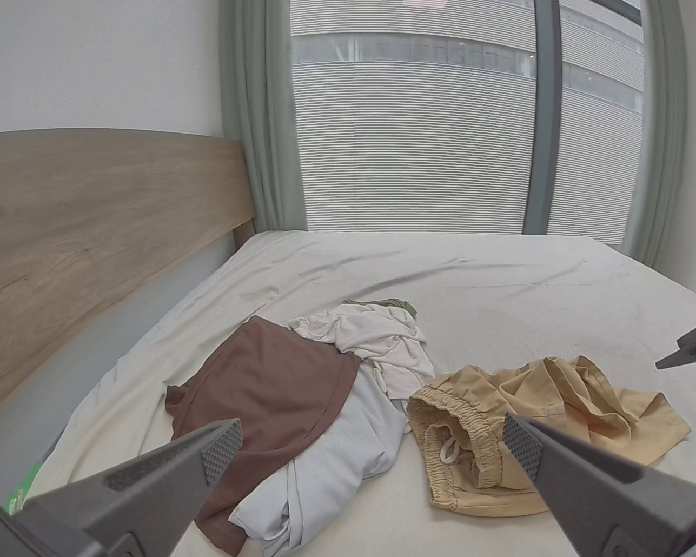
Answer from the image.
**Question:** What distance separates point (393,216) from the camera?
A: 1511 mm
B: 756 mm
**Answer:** A

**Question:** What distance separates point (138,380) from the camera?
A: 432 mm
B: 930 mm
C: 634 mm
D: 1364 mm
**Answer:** A

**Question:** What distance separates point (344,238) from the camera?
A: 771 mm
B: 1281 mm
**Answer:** B

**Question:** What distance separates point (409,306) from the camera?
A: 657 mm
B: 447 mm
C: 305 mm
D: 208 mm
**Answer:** A

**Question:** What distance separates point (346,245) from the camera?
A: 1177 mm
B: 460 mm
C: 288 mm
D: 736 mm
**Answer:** A

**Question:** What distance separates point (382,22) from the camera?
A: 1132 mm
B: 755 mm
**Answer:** A

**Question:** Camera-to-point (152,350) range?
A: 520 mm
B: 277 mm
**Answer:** A

